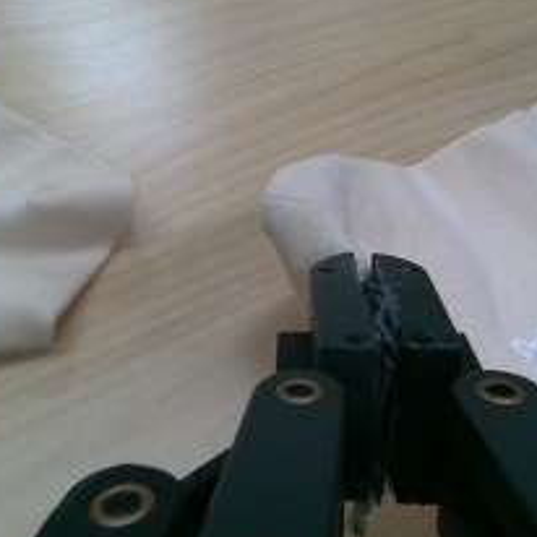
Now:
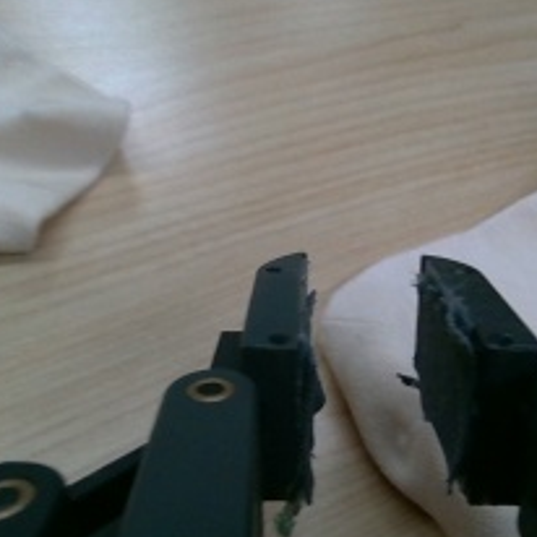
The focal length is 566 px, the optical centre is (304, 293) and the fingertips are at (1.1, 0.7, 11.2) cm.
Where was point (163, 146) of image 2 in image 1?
[172, 211]
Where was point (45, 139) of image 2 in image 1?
[52, 225]
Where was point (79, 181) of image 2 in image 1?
[91, 263]
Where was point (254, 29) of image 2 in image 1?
[256, 65]
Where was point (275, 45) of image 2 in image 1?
[279, 81]
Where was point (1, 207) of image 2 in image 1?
[15, 306]
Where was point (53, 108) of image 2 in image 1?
[57, 194]
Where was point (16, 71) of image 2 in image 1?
[20, 147]
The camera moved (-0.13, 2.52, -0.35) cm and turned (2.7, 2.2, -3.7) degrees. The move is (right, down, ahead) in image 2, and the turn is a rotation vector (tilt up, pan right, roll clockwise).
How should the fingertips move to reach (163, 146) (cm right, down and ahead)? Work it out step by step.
In image 1: (172, 211)
Lens distortion: small
Corrected for the turn = (172, 211) rotated by (-2.7, -2.2, 3.7) degrees = (155, 228)
Parallax in y = 228 − 146 = 82 px
Pixels from centre = 228 − 293 = -65 px
Depth = (focal length × move down − pixels from centre × move ahead) ÷ parallax = (566 × 2.52 − (-65) × (-0.35)) ÷ 82 = (1426.32 − 22.75) ÷ 82 = 1403.57 ÷ 82 = 17.1 cm
Right of the camera = (x − centre x) × depth ÷ focal length = (163 − 304) × 17.1 ÷ 566 = -4.3 cm
Down from the camera = (y − centre y) × depth ÷ focal length = (146 − 293) × 17.1 ÷ 566 = -4.4 cm
From the fingertips = (right, down, depth) − fingertips = (-4.3, -4.4, 17.1) − (1.1, 0.7, 11.2) = (-5.4, -5.1, 5.9) cm
If I closed now, would that point be between the fingertips? no
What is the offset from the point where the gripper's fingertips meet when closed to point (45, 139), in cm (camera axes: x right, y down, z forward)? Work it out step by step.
In image 1: (52, 225)
Lens distortion: small
Corrected for the turn = (52, 225) rotated by (-2.7, -2.2, 3.7) degrees = (31, 234)
Parallax in y = 234 − 139 = 95 px
Pixels from centre = 234 − 293 = -59 px
Depth = (focal length × move down − pixels from centre × move ahead) ÷ parallax = (566 × 2.52 − (-59) × (-0.35)) ÷ 95 = (1426.32 − 20.65) ÷ 95 = 1405.67 ÷ 95 = 14.8 cm
Right of the camera = (x − centre x) × depth ÷ focal length = (45 − 304) × 14.8 ÷ 566 = -6.8 cm
Down from the camera = (y − centre y) × depth ÷ focal length = (139 − 293) × 14.8 ÷ 566 = -4.0 cm
From the fingertips = (right, down, depth) − fingertips = (-6.8, -4.0, 14.8) − (1.1, 0.7, 11.2) = (-7.9, -4.7, 3.6) cm
If I closed now, would that point be between the fingertips? no
